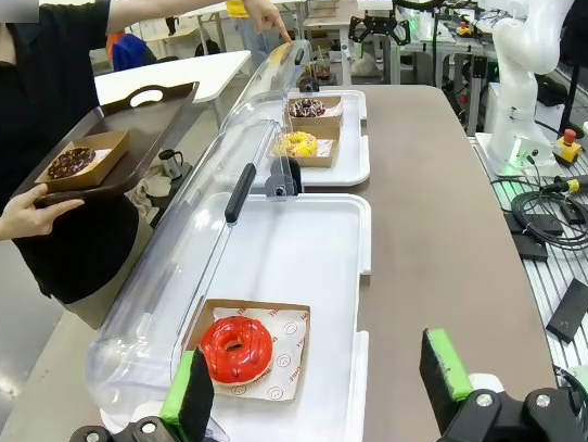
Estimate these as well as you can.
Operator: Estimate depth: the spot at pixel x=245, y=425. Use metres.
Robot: 0.392 m.
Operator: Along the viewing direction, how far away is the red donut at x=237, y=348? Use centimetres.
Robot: 45.0 cm.
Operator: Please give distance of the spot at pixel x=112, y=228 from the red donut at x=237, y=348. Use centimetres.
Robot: 41.8 cm.
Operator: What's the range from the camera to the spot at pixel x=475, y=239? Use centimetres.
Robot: 59.4 cm.
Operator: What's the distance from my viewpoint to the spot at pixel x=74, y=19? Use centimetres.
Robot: 57.7 cm.
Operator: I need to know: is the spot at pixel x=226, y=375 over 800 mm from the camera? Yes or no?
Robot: No.
